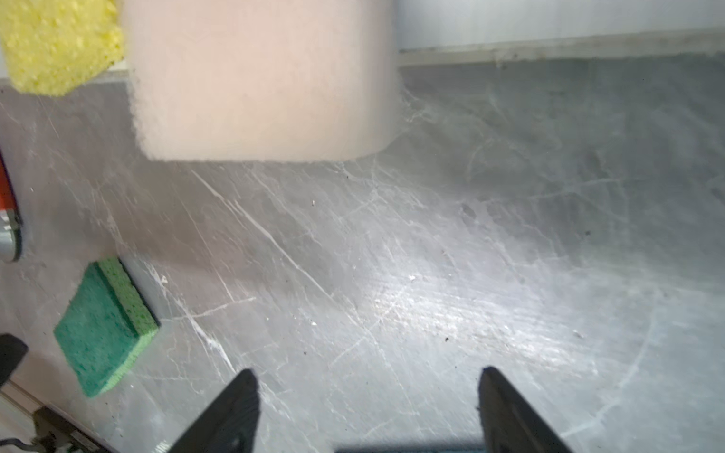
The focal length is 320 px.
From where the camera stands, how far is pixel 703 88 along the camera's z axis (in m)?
0.105

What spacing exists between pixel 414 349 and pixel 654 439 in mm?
104

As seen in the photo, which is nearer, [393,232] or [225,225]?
[393,232]

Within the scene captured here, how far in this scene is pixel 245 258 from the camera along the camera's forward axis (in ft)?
0.706

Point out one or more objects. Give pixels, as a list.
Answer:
- pinkish-beige sponge (258, 49)

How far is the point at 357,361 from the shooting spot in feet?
0.635

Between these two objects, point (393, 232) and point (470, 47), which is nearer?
point (470, 47)

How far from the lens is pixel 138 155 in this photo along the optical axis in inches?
9.52

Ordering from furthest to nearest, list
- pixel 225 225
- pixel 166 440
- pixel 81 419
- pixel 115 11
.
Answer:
1. pixel 81 419
2. pixel 166 440
3. pixel 225 225
4. pixel 115 11

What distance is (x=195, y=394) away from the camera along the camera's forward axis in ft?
0.895

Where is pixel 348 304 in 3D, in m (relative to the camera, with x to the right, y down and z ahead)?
(-0.008, 0.041, 0.188)

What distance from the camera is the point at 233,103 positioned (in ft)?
0.284

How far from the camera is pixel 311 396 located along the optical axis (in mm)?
216

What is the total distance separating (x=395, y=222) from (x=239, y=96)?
0.099 meters

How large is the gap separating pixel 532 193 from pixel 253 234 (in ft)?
0.528

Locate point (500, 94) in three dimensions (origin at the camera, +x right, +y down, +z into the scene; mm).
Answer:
(59, -52, 131)

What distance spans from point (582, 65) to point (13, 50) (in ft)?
0.758

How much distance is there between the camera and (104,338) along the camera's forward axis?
0.277 metres
